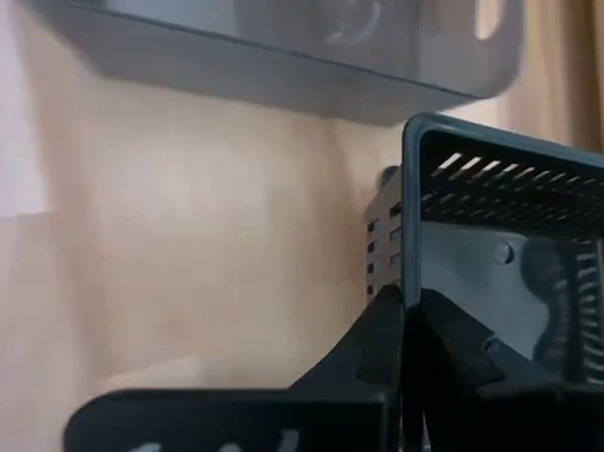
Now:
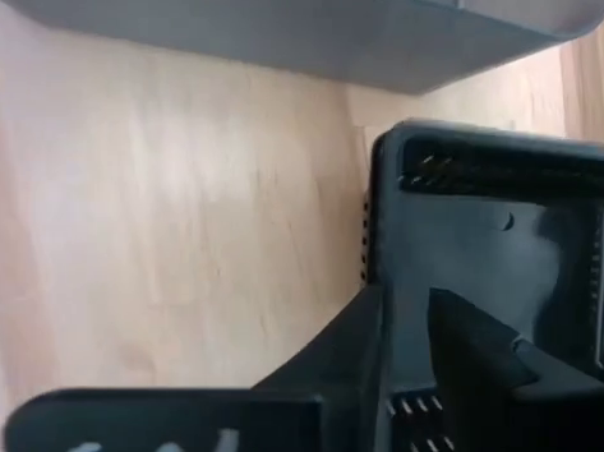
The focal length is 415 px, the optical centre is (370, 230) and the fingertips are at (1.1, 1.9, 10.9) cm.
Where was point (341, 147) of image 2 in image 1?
[332, 170]
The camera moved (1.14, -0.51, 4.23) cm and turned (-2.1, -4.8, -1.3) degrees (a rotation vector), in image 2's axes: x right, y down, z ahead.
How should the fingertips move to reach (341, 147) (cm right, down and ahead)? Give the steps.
Match in image 1: (332, 170)
Lens distortion: small
With the camera's turn undone = (332, 170) rotated by (2.1, 4.8, 1.3) degrees = (368, 154)
Disparity in x = 368 − 341 = 27 px
Pixels from centre = 368 − 370 = -2 px
Depth = (focal length × move right − pixels from centre × move ahead) / disparity = (415 × 1.14 − (-2) × 4.23) / 27 = (473.1 − (-8.46)) / 27 = 481.56 / 27 = 17.8 cm
Right of the camera = (x − centre x) × depth / focal length = (341 − 370) × 17.8 / 415 = -1.2 cm
Down from the camera = (y − centre y) × depth / focal length = (147 − 230) × 17.8 / 415 = -3.6 cm
From the fingertips = (right, down, depth) − fingertips = (-1.2, -3.6, 17.8) − (1.1, 1.9, 10.9) = (-2.3, -5.5, 6.9) cm
Would closing now pinch that exact spot? no
